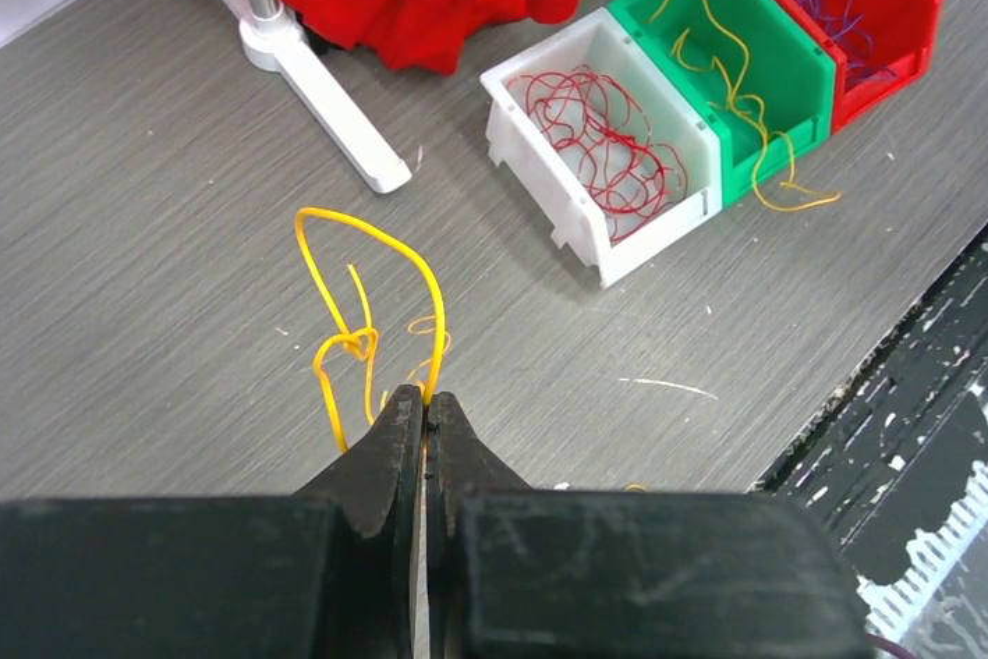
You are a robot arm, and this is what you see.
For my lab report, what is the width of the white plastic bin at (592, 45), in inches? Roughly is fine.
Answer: 5 in
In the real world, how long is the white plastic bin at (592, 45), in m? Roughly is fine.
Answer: 0.18 m
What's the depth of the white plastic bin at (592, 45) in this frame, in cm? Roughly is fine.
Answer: 48 cm
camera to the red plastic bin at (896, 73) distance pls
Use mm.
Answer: 503 mm
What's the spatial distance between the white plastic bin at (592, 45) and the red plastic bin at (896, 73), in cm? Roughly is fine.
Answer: 26 cm
